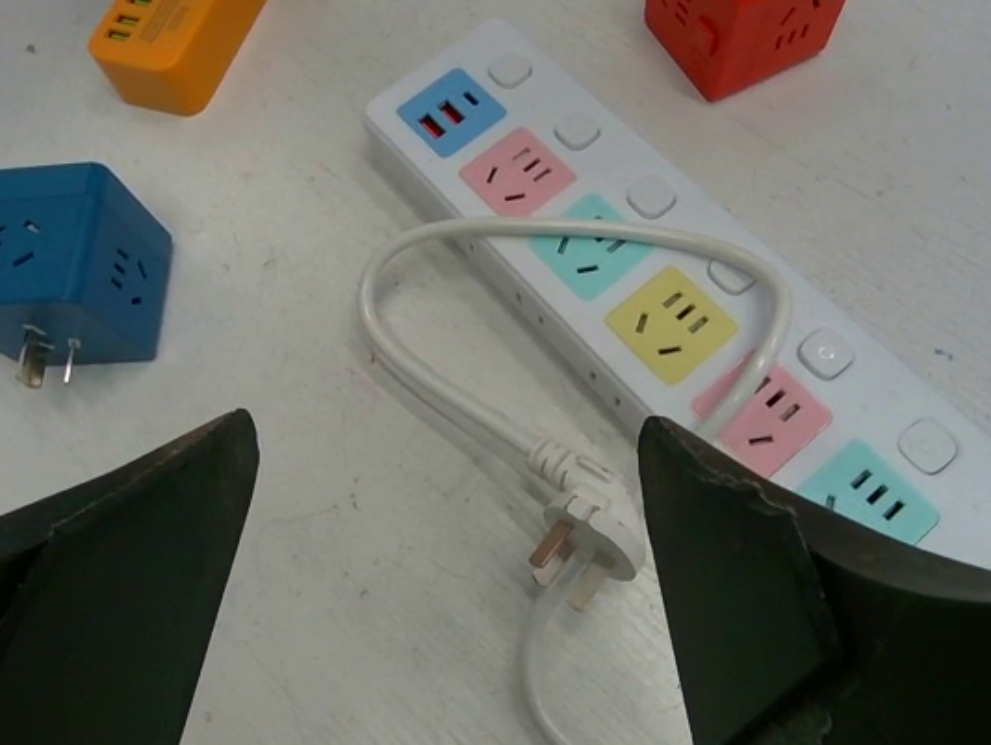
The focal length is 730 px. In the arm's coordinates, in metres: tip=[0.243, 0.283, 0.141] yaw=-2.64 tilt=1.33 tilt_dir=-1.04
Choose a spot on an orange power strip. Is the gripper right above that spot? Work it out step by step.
Orange power strip: pixel (171, 34)
Where the gripper would land: (496, 544)
Offset right in the image: about -0.145 m
Offset up in the image: about 0.222 m
Image right, in the arm's axes = (cos(yaw), sin(yaw)) = (cos(-2.64), sin(-2.64)) = (-0.877, -0.481)
Image up, in the arm's axes = (-sin(yaw), cos(yaw)) = (0.481, -0.877)
Move = offset right * image right + offset up * image up = -0.145 * (-0.877, -0.481) + 0.222 * (0.481, -0.877) = (0.234, -0.125) m
Target = tip + move = (0.243, 0.283) + (0.234, -0.125) = (0.477, 0.158) m
Length of the move = sqrt(0.234^2 + (-0.125)^2) = 0.265 m
Lined up (within 0.02 m)? 0.265 >= 0.02, so no
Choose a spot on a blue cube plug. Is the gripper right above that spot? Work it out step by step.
Blue cube plug: pixel (52, 268)
Where the gripper would land: (496, 544)
Offset right in the image: about -0.151 m
Offset up in the image: about 0.085 m
Image right, in the arm's axes = (cos(yaw), sin(yaw)) = (cos(-2.64), sin(-2.64)) = (-0.877, -0.481)
Image up, in the arm's axes = (-sin(yaw), cos(yaw)) = (0.481, -0.877)
Move = offset right * image right + offset up * image up = -0.151 * (-0.877, -0.481) + 0.085 * (0.481, -0.877) = (0.173, -0.002) m
Target = tip + move = (0.243, 0.283) + (0.173, -0.002) = (0.416, 0.281) m
Length of the move = sqrt(0.173^2 + (-0.002)^2) = 0.173 m
Lined up (within 0.02 m)? 0.173 >= 0.02, so no
